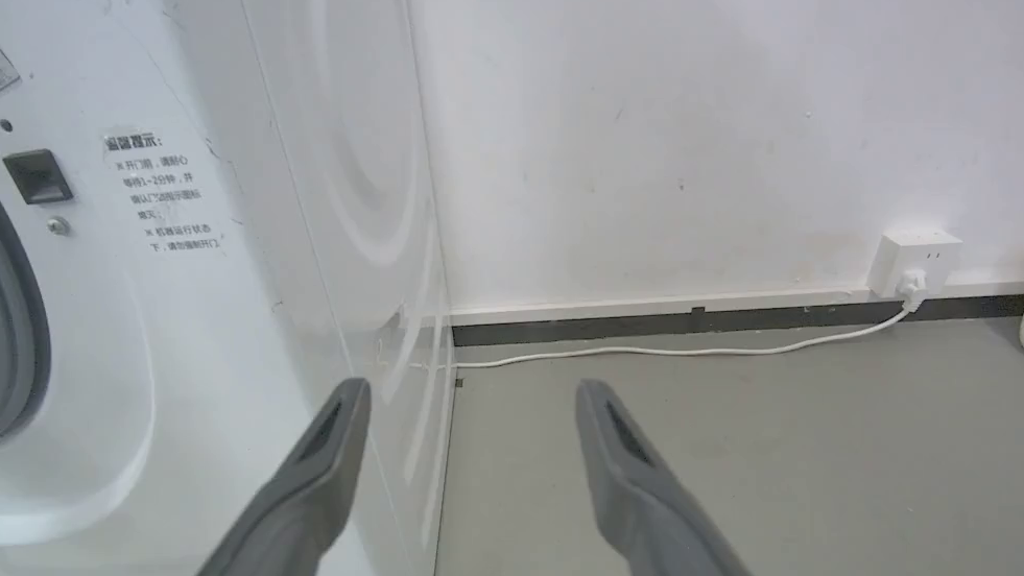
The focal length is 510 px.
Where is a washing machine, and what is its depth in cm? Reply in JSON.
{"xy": [126, 157], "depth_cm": 19.0}
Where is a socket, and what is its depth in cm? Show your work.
Pixel: (925, 250)
Edges: (873, 264), (956, 264)
Size in the image = 956 - 873 = 83 px
Physical size ≈ 11.2 cm
Depth = focal length * physical size / size in the image = 510 * 11.2 / 83 = 68.8 cm
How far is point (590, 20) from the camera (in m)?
0.587
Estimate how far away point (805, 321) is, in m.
0.785
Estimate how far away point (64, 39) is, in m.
0.166
